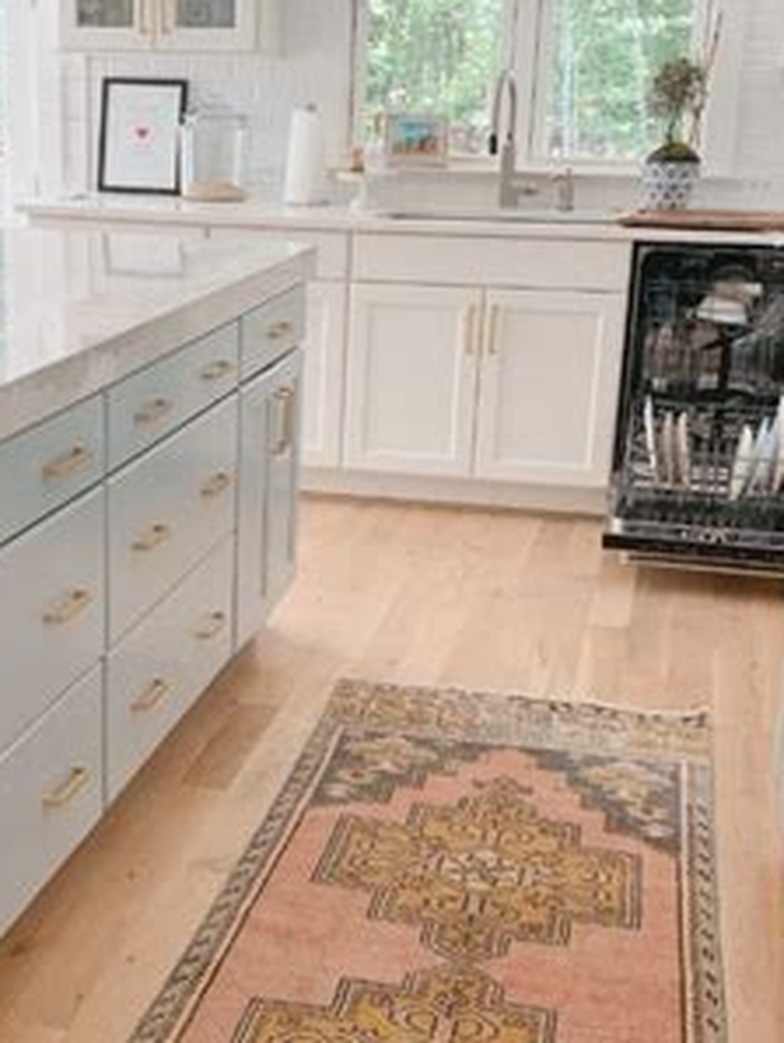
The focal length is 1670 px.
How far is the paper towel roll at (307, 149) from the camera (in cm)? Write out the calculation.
Opposite edges: (304, 105), (304, 207)
Real size ~ 31.9 cm
Apparent size = 207 - 105 = 102 px
Distance = focal length * real size / apparent size = 1670 * 31.9 / 102 = 522.3 cm
